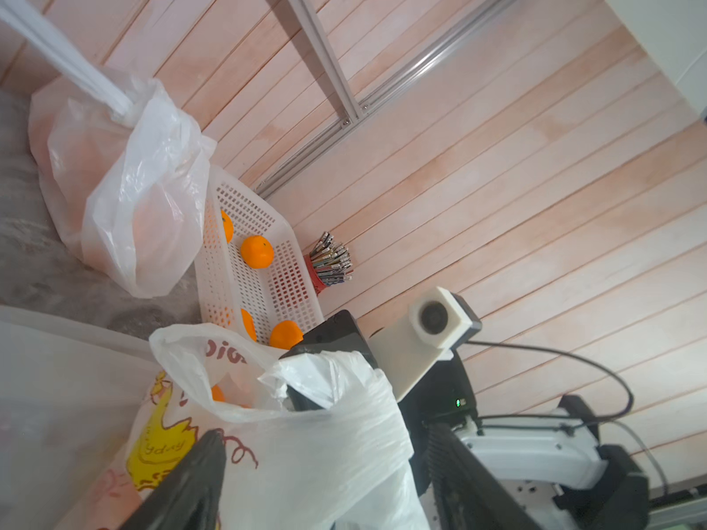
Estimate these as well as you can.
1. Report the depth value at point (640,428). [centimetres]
65.9 centimetres.
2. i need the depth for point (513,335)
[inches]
28.2 inches.
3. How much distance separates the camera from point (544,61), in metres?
0.725 metres.
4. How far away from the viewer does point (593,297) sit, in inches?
27.0 inches.
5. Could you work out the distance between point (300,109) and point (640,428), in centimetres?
97.7 centimetres.
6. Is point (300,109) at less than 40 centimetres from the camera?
No.
